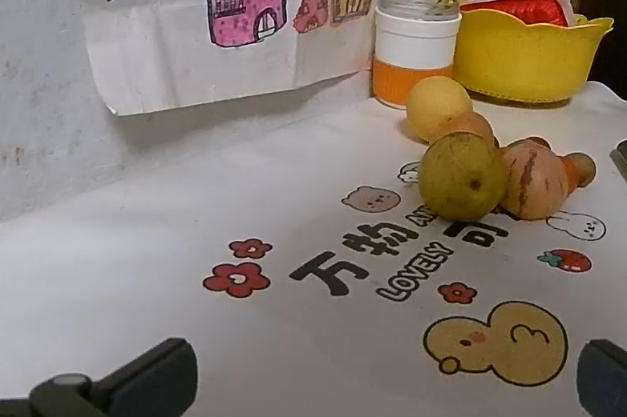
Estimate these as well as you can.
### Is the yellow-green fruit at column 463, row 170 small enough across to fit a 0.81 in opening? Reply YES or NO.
NO.

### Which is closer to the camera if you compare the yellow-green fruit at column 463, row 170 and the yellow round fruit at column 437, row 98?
Looks like the yellow-green fruit.

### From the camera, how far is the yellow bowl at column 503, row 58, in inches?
23 in, roughly.

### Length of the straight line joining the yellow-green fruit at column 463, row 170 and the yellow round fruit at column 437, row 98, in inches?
approx 6 in

